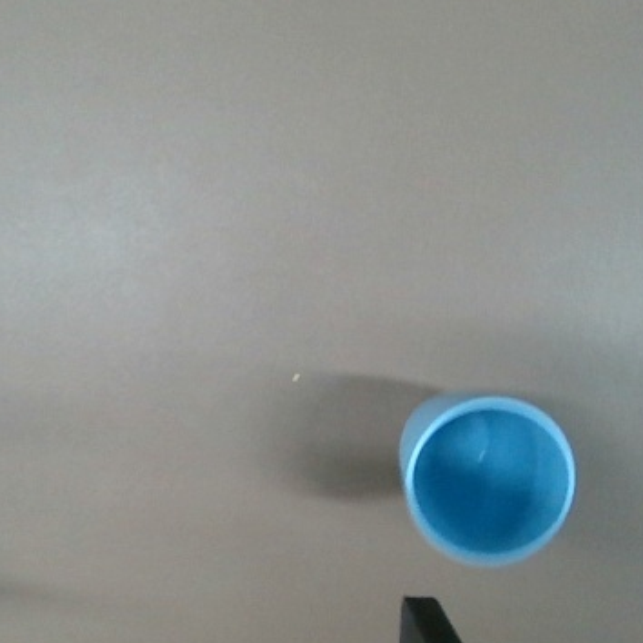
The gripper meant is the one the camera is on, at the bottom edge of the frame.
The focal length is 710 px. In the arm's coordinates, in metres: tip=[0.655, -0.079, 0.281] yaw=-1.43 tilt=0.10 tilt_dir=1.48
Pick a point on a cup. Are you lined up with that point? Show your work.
Cup: at (489, 462)
Spot straight below the gripper: (268, 437)
Error right in the image ≈ 0.135 m
Error up in the image ≈ -0.014 m
Image right, in the arm's axes = (cos(yaw), sin(yaw)) = (cos(-1.43), sin(-1.43)) = (0.140, -0.990)
Image up, in the arm's axes = (-sin(yaw), cos(yaw)) = (0.990, 0.140)
Move = error right * image right + error up * image up = 0.135 * (0.140, -0.990) + (-0.014) * (0.990, 0.140) = (0.005, -0.136) m
New position = tip + move = (0.655, -0.079) + (0.005, -0.136) = (0.660, -0.215) m
Length of the move = sqrt(0.005^2 + (-0.136)^2) = 0.136 m
Lined up (within 0.02 m)? 0.136 >= 0.02, so no
